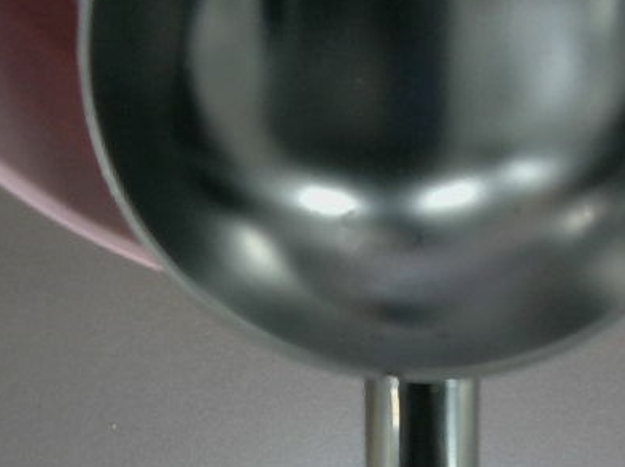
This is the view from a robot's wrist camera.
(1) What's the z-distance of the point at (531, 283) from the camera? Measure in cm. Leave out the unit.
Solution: 11.2
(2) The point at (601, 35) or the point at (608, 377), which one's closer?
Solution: point at (601, 35)
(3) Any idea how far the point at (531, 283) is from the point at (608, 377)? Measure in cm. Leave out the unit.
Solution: 18.1
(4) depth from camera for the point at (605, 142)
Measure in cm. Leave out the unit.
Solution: 11.6
